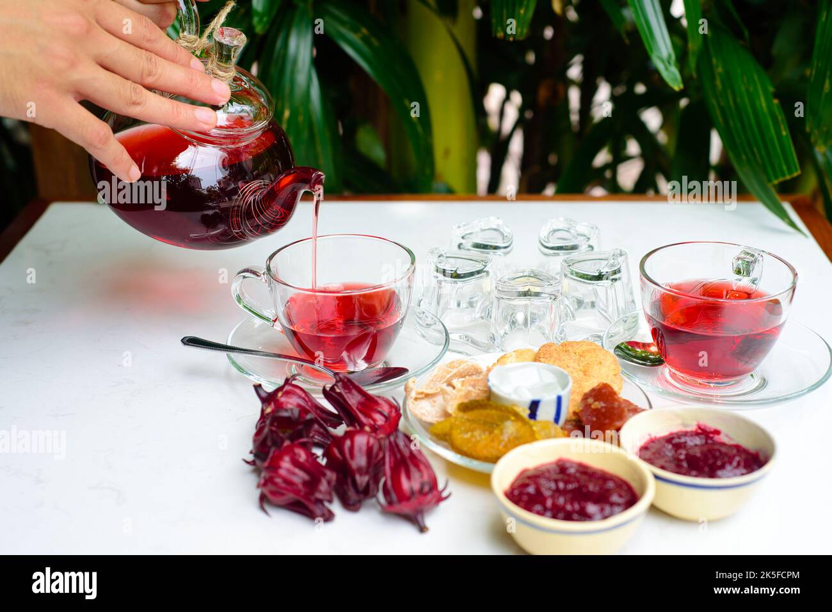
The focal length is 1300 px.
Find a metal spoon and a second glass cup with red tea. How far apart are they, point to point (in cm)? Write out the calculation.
Metal spoon: at (292, 359), depth ≈ 81.7 cm
Second glass cup with red tea: at (335, 297), depth ≈ 81.2 cm
Offset in the image plane ≈ 4.8 cm
Depth offset = 81.7 - 81.2 = 0.5 cm
Distance = √(offset in the image plane² + depth offset²) = √(4.8² + 0.5²) = 4.8 cm
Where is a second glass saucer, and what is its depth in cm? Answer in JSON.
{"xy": [398, 355], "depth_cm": 85.6}
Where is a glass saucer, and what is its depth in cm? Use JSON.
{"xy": [474, 463], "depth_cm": 71.7}
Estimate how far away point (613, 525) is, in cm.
65.0
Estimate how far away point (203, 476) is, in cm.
75.0
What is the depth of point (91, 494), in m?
0.739
